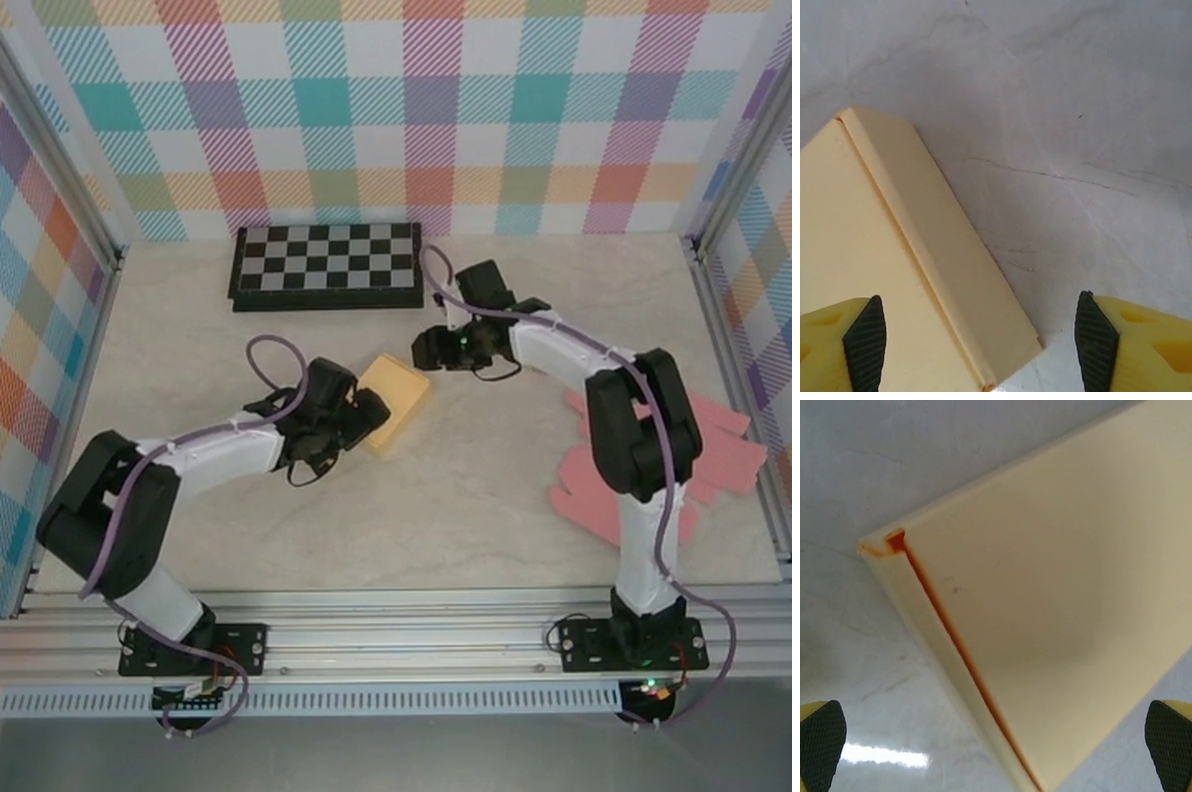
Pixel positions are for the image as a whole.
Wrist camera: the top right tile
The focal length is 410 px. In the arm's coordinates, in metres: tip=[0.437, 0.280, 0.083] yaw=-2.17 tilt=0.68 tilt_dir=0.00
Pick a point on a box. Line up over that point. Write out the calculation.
Box: pixel (842, 257)
Where the gripper would land: (1050, 272)
Error right in the image ~ -0.060 m
Error up in the image ~ 0.008 m
Image right, in the arm's axes = (cos(yaw), sin(yaw)) = (cos(-2.17), sin(-2.17)) = (-0.564, -0.826)
Image up, in the arm's axes = (-sin(yaw), cos(yaw)) = (0.826, -0.564)
Move = error right * image right + error up * image up = -0.060 * (-0.564, -0.826) + 0.008 * (0.826, -0.564) = (0.040, 0.045) m
Goal = tip + move = (0.437, 0.280) + (0.040, 0.045) = (0.477, 0.325) m
Length of the move = sqrt(0.040**2 + 0.045**2) = 0.060 m
Lined up before the move (within 0.02 m)? 0.060 >= 0.02, so no
